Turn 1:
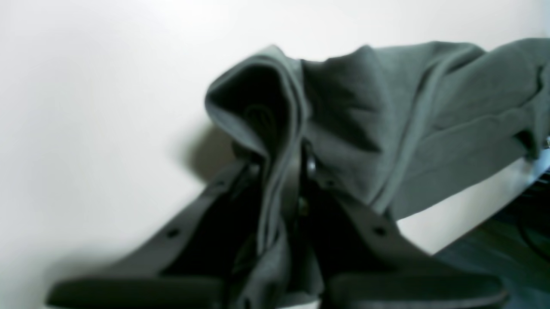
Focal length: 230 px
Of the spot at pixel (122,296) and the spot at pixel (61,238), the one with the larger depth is the spot at pixel (61,238).
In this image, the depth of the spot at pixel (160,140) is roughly 11.7 cm.
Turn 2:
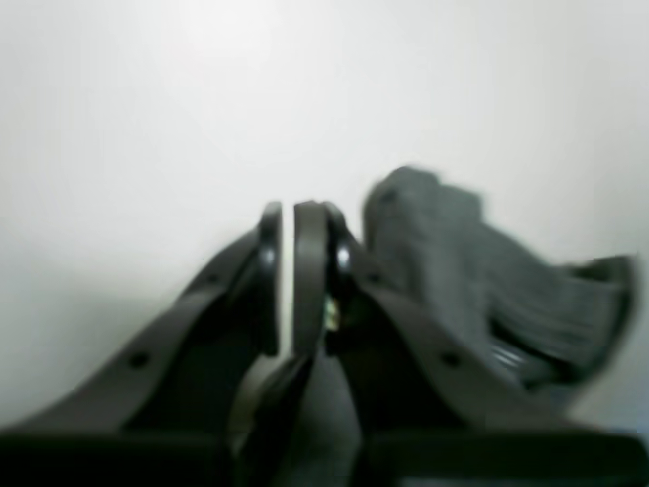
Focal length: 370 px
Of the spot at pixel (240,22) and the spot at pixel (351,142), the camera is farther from the spot at pixel (351,142).
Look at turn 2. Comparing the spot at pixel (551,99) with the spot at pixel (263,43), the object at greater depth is the spot at pixel (551,99).
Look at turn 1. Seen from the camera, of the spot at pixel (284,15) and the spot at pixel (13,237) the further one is the spot at pixel (284,15).
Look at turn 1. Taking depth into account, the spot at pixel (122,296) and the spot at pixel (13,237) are 10.4 cm apart.
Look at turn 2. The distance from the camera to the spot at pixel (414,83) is 16.8 cm.
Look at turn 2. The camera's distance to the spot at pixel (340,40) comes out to 15.3 cm.
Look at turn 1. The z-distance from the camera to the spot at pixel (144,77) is 11.0 cm.
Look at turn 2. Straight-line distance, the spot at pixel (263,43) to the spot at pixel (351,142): 5.5 cm.
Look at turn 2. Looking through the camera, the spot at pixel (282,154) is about 16.0 cm away.
